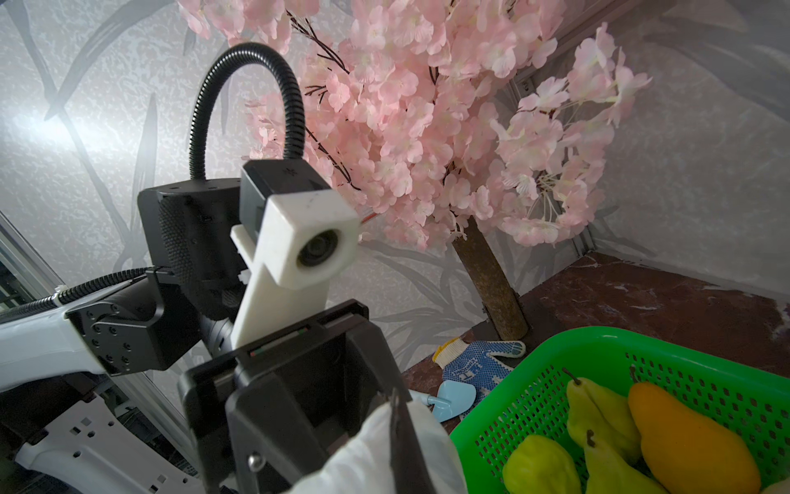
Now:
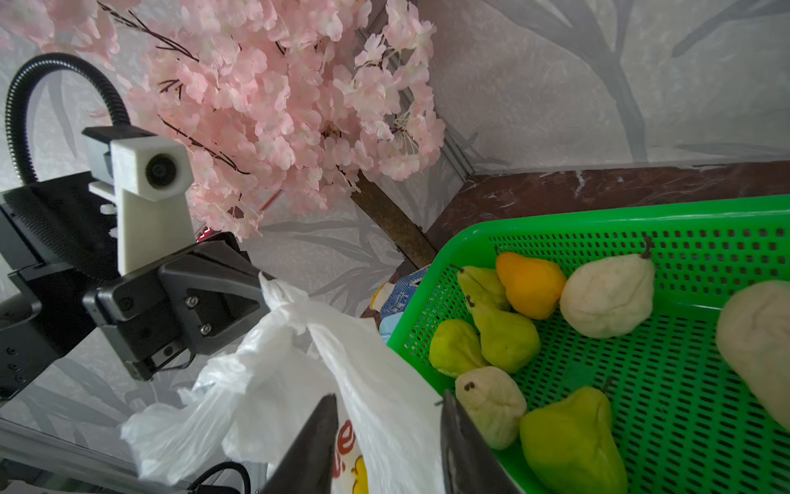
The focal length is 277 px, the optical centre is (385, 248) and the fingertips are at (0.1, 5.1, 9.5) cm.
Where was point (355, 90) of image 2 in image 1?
[516, 137]
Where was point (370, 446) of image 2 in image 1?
out of view
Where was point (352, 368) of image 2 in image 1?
out of view
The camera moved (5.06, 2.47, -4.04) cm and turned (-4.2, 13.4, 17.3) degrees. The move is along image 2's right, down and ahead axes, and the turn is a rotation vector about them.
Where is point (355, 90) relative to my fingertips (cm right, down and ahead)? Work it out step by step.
Match in image 1: (516, 137)
Lens distortion: small
Corrected for the turn = (516, 137) rotated by (4.2, -13.4, -17.3) degrees = (408, 97)
Parallax in x = 408 - 355 = 53 px
Pixels from centre = 408 - 385 = 23 px
Depth = (focal length * move right - pixels from centre * move ahead) / parallax = (277 * 5.06 - 23 * (-4.04)) / 53 = (1401.62 - (-92.92)) / 53 = 1494.54 / 53 = 28.2 cm
Right of the camera: about -3.1 cm
Down from the camera: about -15.0 cm
From the fingertips = (right, down, depth) - fingertips = (-3.1, -15.0, 28.2) - (0.1, 5.1, 9.5) = (-3.2, -20.1, 18.7) cm
Would closing now pinch that exact spot? no
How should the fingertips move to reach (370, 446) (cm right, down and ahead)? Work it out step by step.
Match in image 1: out of view, so can't triangulate
Depth: about 12.4 cm
Right of the camera: about -0.7 cm
Down from the camera: about 8.3 cm
From the fingertips = (right, down, depth) - fingertips = (-0.7, 8.3, 12.4) - (0.1, 5.1, 9.5) = (-0.8, 3.2, 2.9) cm
Would closing now pinch that exact spot? no
